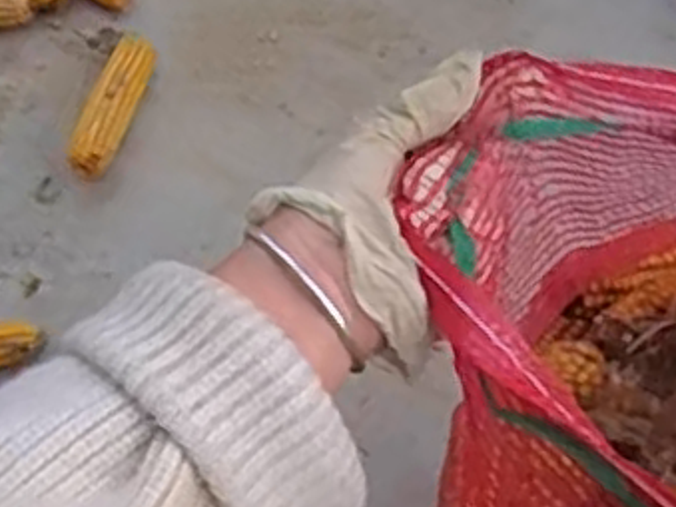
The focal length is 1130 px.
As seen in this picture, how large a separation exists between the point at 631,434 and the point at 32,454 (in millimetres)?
253

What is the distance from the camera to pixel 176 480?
1.114ft

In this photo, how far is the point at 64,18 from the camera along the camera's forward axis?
4.034 ft

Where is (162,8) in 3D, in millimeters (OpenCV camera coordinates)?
(-194, -270, 1233)

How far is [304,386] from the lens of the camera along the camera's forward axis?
1.180 ft

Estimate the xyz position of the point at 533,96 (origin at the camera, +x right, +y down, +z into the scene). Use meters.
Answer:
(0.079, -0.064, 0.463)

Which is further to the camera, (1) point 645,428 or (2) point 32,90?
(2) point 32,90

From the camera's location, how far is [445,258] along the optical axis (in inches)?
16.29

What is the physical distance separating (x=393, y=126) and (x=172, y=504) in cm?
17.4

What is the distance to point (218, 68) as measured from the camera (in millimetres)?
1190

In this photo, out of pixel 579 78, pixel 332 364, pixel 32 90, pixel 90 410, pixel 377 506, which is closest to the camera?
pixel 90 410

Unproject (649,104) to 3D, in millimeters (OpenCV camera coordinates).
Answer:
(127, -61, 469)

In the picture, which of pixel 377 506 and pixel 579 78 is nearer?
pixel 579 78

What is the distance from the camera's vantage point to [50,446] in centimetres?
34.0

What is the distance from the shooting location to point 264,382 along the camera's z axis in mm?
356

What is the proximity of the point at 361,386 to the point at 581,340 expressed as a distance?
46.4cm

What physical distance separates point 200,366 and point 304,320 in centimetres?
5.6

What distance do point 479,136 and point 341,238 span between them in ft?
0.277

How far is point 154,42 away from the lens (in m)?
1.210

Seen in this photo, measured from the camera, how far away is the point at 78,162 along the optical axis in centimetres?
108.0

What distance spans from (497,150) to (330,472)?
0.156 meters

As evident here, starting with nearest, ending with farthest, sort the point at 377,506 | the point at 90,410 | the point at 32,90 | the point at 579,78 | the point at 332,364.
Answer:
the point at 90,410 → the point at 332,364 → the point at 579,78 → the point at 377,506 → the point at 32,90
